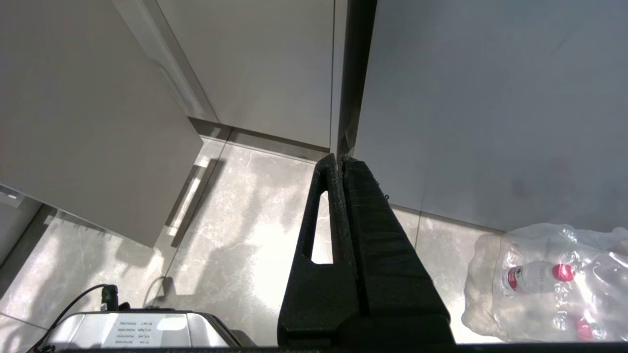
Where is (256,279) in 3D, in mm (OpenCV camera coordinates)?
(-146, 270, 832)

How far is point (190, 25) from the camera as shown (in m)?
0.58

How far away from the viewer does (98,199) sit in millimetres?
573

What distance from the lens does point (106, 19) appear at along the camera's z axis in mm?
505

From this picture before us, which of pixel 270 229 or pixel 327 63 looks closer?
pixel 327 63

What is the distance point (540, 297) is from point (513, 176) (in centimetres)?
27.3

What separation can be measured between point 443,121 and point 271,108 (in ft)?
1.34

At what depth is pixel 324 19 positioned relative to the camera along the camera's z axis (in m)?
0.49

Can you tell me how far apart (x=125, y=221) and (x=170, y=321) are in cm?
23.6

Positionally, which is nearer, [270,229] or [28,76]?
[28,76]

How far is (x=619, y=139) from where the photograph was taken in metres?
0.41

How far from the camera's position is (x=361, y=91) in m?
0.52

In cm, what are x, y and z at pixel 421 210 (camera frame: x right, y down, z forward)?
(29.4, 9.0, 85.0)

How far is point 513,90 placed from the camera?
0.40 meters

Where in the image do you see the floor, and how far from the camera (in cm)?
(245, 220), 89.2 cm

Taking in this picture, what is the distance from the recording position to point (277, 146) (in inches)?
38.30

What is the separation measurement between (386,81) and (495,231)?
58.6cm

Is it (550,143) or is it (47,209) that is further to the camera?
(47,209)
